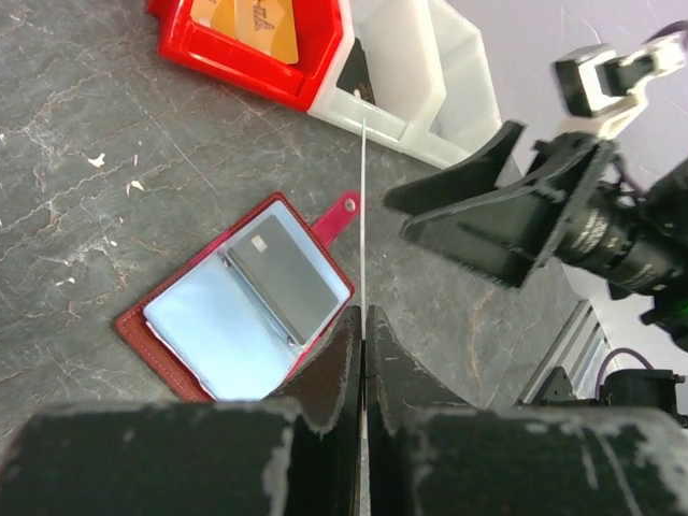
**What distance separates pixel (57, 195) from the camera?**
Roughly 26.5 cm from the viewpoint.

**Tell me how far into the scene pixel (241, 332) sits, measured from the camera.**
Its depth is about 30.2 cm.

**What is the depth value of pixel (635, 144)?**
That's 64.0 cm.

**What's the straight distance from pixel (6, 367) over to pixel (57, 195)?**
Roughly 9.4 cm.

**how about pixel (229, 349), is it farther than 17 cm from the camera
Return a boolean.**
True

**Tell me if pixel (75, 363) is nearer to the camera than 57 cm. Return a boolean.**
True

